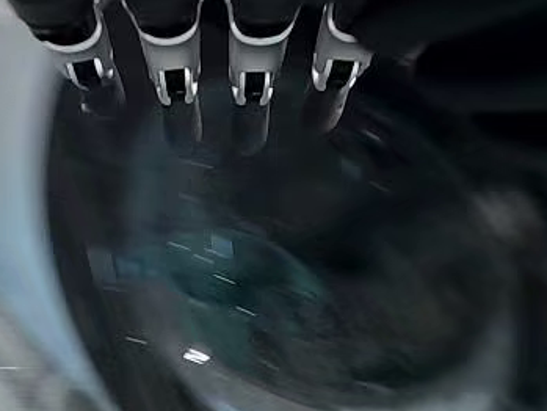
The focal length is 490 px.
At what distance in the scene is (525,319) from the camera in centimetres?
35.9

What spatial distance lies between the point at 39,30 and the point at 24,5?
0.045 ft

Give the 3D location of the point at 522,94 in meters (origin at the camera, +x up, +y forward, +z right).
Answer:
(0.014, 0.070, 0.033)

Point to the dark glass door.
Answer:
(342, 311)

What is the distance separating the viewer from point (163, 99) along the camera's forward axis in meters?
0.146

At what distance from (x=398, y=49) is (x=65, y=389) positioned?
2.016ft

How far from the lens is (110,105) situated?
0.141m

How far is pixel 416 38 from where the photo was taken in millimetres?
74

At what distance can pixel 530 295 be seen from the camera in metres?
0.355

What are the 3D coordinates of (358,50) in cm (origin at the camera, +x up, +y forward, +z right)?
(3.5, 11.7, 1.9)

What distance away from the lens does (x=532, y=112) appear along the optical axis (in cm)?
7.5

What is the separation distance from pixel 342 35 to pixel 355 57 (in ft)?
0.044

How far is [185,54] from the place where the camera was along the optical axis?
0.131 metres

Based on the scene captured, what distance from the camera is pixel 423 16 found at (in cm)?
6.9
